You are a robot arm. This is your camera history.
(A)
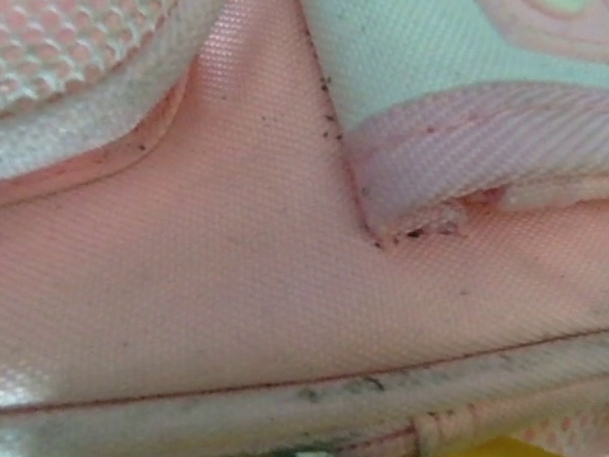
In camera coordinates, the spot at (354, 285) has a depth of 7.1 cm.
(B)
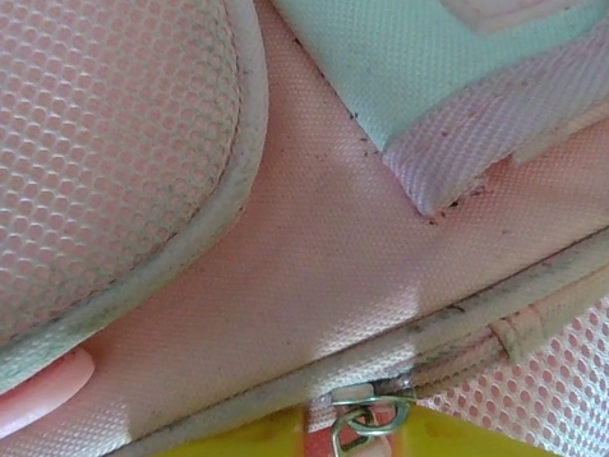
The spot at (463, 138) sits 7.3 cm from the camera.
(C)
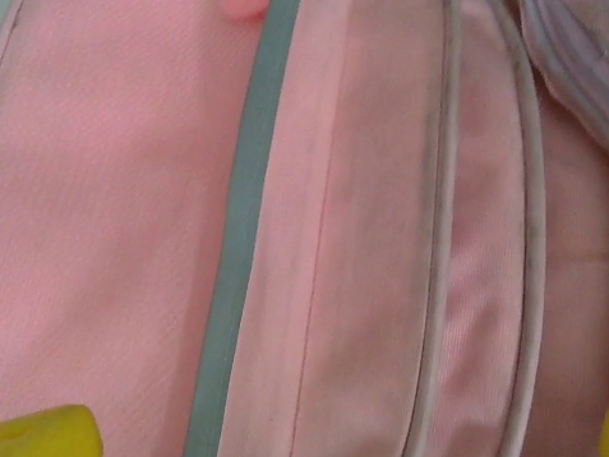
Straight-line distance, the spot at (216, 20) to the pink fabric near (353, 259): 9.4 cm.
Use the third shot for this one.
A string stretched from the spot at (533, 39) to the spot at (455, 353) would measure 10.6 cm.
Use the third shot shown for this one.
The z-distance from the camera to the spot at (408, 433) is 11.8 cm.
